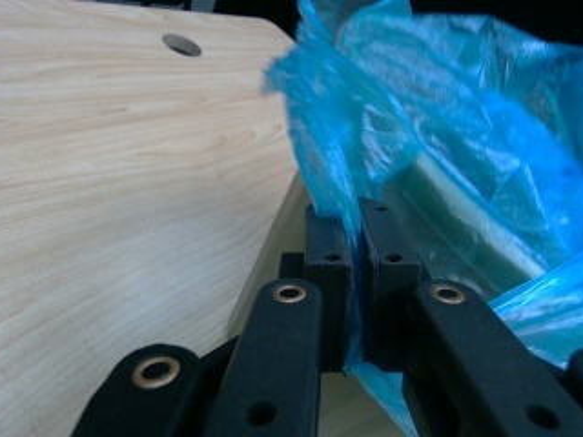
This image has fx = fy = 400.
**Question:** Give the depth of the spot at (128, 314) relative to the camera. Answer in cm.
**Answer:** 24.7 cm.

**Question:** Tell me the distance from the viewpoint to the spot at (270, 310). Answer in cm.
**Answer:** 6.8 cm.

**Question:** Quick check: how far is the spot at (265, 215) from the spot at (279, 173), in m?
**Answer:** 0.069 m.

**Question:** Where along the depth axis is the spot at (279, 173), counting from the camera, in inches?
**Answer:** 16.2 in.

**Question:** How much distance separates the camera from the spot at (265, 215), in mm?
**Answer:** 359 mm.

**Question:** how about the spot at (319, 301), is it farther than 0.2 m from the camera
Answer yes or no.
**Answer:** No.

